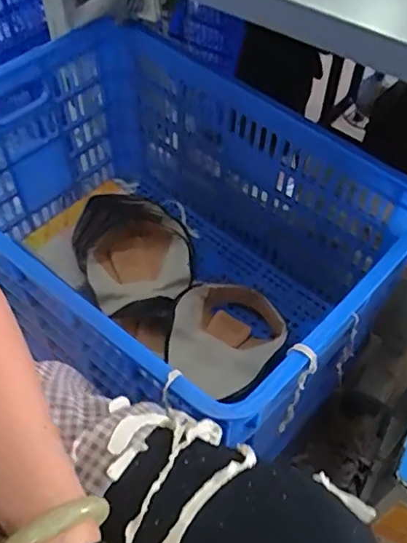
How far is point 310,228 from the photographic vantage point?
2.870 feet

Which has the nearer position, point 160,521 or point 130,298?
point 160,521

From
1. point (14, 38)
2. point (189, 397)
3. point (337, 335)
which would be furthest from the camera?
point (14, 38)

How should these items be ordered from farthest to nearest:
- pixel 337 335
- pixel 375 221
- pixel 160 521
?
pixel 375 221 > pixel 337 335 > pixel 160 521

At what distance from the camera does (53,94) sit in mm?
893

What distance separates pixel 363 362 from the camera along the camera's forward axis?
1.093 metres

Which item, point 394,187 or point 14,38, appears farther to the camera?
point 14,38

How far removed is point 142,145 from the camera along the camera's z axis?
3.461 feet

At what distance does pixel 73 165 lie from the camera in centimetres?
101.0

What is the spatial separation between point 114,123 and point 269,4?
46.2 centimetres

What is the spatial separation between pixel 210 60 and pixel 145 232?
276 millimetres

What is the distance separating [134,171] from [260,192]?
0.299 metres

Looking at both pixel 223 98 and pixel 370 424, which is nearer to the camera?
pixel 223 98

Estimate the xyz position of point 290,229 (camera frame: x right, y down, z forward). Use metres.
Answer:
(0.142, -0.065, 0.906)

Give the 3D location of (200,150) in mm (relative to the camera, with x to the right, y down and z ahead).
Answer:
(-3, -198, 962)

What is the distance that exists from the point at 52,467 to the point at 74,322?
0.340 m

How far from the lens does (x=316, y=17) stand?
0.608 metres

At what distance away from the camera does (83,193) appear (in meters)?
1.049

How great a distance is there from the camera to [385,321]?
1.011 m

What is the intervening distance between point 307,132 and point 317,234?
0.555ft

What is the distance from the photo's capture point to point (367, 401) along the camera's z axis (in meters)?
1.050

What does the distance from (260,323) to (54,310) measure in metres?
0.358

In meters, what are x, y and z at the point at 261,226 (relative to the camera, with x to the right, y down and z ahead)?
(0.100, -0.075, 0.957)
